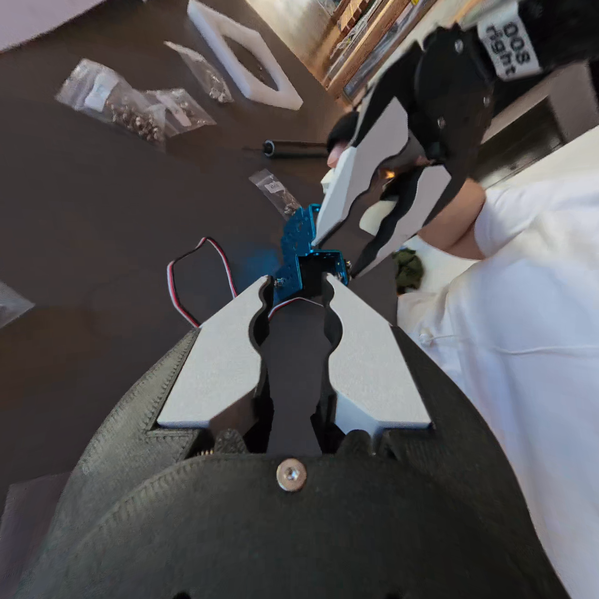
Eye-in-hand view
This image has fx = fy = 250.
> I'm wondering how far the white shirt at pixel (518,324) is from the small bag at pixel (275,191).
From the small bag at pixel (275,191) to the white shirt at pixel (518,324) it is 25.7 cm.
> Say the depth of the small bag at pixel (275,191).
The camera depth at the small bag at pixel (275,191) is 25.4 cm.
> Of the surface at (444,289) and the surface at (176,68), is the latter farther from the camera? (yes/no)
no
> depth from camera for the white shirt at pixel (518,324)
From where the picture was taken, the white shirt at pixel (518,324) is about 22.3 cm away.
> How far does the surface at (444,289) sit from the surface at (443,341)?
A string stretched from the surface at (443,341) to the surface at (444,289) would measure 7.4 cm.
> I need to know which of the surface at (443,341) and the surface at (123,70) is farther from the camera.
Depth comparison of the surface at (443,341) and the surface at (123,70): the farther is the surface at (443,341).
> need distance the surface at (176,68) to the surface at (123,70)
A string stretched from the surface at (176,68) to the surface at (123,70) would measure 6.2 cm.
